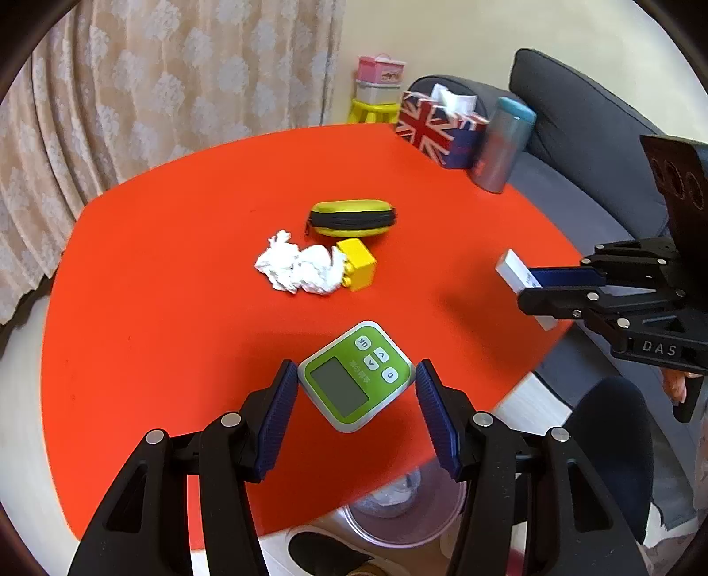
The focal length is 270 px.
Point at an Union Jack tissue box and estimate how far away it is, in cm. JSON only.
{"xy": [434, 128], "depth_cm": 38.1}
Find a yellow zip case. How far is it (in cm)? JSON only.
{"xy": [352, 219], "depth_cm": 21.3}
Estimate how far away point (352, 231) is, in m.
0.22
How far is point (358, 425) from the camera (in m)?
0.11
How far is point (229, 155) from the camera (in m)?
0.36
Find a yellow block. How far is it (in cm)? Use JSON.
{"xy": [359, 267], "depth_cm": 21.2}
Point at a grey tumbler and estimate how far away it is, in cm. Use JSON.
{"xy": [505, 145], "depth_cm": 31.8}
